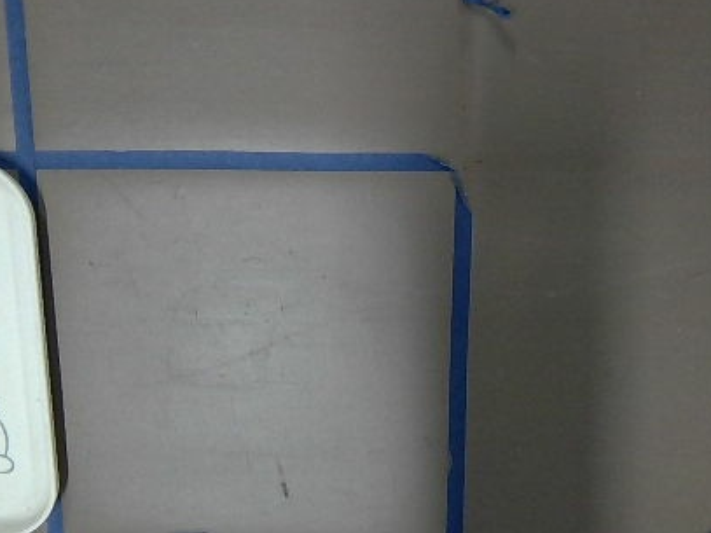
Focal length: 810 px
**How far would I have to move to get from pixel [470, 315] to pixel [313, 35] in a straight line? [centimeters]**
17.7 centimeters

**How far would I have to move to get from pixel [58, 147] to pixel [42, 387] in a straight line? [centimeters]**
13.8 centimeters

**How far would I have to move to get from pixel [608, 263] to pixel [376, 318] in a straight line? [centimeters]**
13.5 centimeters

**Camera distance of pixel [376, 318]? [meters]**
0.464 meters

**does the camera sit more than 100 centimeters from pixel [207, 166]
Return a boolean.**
false

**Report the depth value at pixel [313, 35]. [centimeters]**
43.2 centimeters

